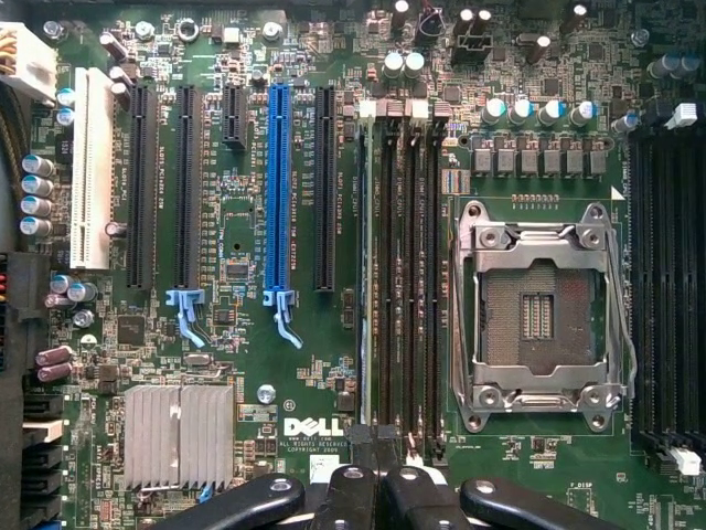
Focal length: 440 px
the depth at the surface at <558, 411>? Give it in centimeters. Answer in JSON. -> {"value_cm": 19.0}
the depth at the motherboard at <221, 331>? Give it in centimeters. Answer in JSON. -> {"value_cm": 19.5}
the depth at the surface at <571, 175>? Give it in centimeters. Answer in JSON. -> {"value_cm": 19.6}
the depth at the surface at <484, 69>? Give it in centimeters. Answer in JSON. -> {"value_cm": 20.0}
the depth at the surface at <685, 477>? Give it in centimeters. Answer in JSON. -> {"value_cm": 19.5}
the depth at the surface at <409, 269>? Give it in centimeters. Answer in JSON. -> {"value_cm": 19.5}
